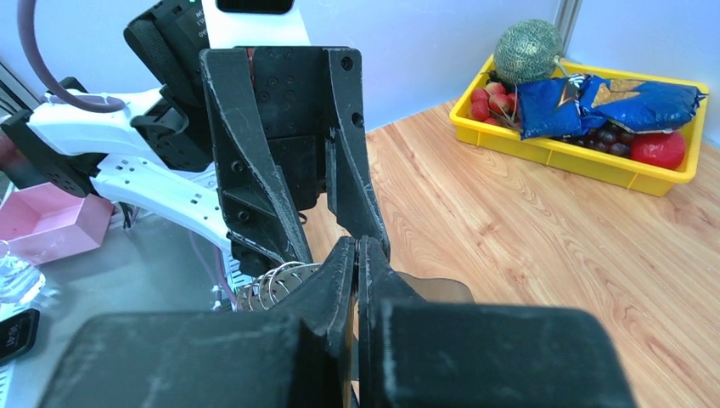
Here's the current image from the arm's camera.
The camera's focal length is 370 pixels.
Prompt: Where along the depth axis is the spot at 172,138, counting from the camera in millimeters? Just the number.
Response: 301

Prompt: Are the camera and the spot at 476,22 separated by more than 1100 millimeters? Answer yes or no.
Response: no

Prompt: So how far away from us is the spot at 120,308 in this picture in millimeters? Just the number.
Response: 587

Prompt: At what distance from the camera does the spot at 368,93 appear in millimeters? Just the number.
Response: 768

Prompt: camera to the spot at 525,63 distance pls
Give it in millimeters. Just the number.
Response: 645

